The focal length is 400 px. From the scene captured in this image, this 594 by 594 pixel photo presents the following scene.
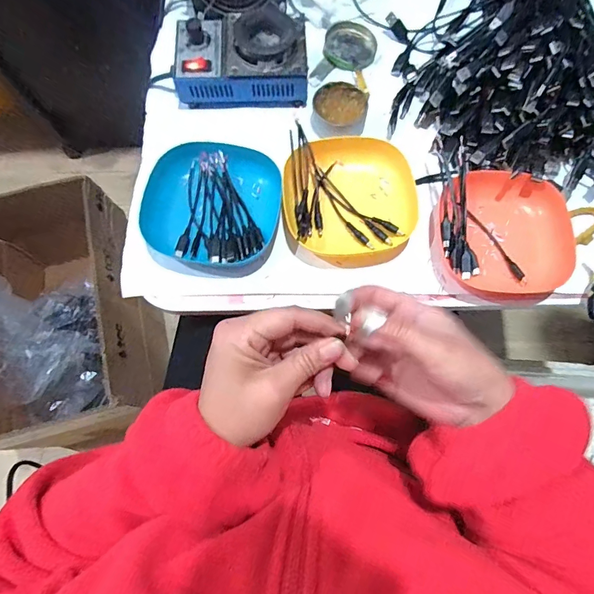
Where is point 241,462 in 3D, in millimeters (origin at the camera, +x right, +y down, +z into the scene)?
(-35, 107, 252)

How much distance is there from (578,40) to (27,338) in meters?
0.897

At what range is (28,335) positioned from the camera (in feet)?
2.411

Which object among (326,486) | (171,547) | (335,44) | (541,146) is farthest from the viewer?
(335,44)

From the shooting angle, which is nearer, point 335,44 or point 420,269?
point 420,269

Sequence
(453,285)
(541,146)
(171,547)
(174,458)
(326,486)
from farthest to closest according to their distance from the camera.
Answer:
(541,146) → (453,285) → (326,486) → (174,458) → (171,547)

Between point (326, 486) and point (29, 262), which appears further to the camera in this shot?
point (29, 262)

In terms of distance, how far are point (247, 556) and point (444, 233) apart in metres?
0.342

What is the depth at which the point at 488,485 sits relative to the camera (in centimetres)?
24.4

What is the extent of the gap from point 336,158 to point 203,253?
186 millimetres

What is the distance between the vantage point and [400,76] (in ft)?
1.687

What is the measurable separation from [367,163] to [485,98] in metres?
0.147

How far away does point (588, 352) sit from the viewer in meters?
0.871

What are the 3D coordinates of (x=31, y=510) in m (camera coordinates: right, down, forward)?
(-0.187, 0.152, 0.286)

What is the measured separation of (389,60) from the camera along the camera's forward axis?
1.721 feet

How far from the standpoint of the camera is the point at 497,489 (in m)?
0.241

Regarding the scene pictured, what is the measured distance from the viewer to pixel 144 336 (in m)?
0.818

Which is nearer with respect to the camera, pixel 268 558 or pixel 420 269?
pixel 268 558

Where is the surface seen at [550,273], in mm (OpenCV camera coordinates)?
(261, -23, 395)

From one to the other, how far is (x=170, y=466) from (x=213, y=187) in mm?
314

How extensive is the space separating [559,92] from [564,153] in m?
0.073

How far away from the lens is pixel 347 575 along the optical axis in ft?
0.701

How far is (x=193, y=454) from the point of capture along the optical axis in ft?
0.783
